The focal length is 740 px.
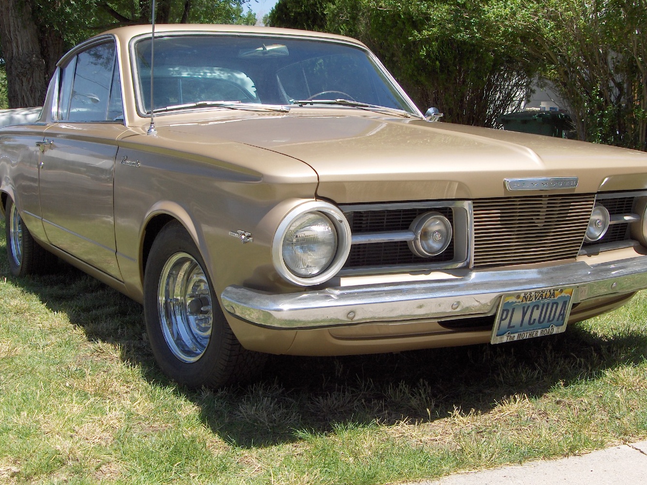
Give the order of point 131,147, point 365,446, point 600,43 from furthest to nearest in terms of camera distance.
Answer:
point 600,43 > point 131,147 > point 365,446

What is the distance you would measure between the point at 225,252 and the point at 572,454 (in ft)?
4.73

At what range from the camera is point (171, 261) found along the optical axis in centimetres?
316

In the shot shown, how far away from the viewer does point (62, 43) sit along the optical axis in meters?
14.0

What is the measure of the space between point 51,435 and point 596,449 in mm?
2001

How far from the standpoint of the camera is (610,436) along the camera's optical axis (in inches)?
110

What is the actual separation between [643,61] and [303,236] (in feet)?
22.0

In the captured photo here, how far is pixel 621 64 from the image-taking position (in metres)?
8.18

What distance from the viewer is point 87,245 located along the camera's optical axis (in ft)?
13.1

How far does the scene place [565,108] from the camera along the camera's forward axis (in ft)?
39.4

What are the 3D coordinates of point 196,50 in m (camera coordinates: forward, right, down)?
(3.77, -0.64, -0.98)

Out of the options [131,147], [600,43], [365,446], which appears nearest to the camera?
[365,446]

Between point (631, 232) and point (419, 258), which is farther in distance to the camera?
point (631, 232)

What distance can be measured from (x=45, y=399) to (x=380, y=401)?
4.55ft

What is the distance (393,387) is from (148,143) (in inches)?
58.9

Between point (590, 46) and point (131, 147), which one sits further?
point (590, 46)

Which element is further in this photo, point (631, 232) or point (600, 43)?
point (600, 43)

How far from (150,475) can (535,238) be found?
169 cm

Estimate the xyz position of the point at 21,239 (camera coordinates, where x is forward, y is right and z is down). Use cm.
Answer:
(544, -220, -2)

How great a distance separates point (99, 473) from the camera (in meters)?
2.52

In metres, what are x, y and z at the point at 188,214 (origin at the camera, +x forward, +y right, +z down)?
(2.92, -0.53, -0.11)

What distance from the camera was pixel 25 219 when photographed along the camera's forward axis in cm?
505

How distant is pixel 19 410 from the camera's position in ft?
9.77
